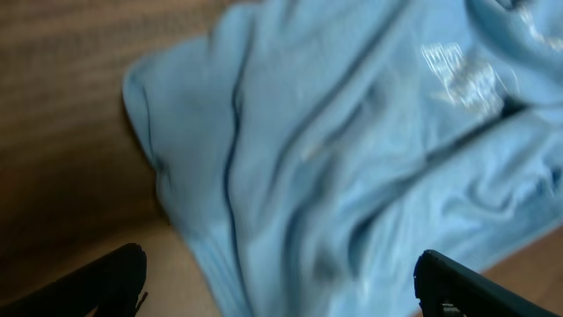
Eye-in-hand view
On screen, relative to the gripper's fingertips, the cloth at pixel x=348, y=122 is higher.
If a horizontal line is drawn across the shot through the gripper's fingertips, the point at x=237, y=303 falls below it.
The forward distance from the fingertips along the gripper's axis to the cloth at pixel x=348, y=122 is 83 millimeters.
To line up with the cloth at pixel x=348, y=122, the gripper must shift right.
